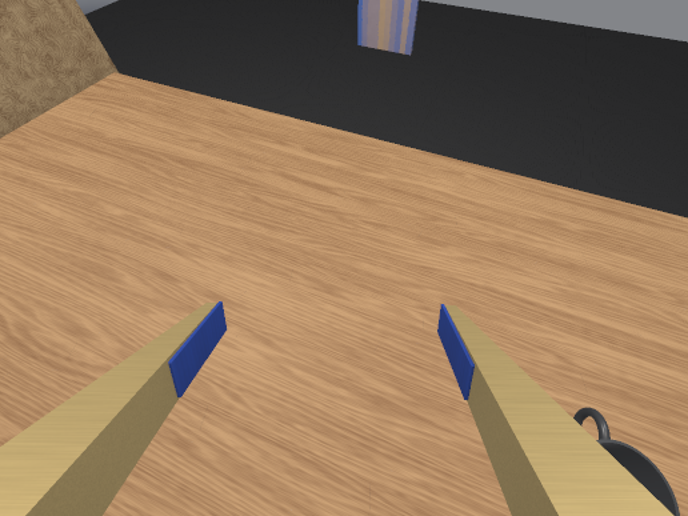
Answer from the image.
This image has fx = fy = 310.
The forward distance from the fingertips along the tool axis to the point at (214,400) is 201 millimetres.
From the hand's current position, the point at (503,336) is to the right.
The up/down move of the end effector in its own frame that lines it up with the point at (214,400) is 254 millimetres down.
The sideways correction needed to align the end effector with the point at (470,478) is 142 millimetres right.
Relative to the camera, the point at (503,336) sits at a depth of 465 millimetres.
In the pointing direction, the distance still to close between the jaws and the point at (470,478) is 132 millimetres.
In the photo, the point at (214,400) is found to the left of the gripper.
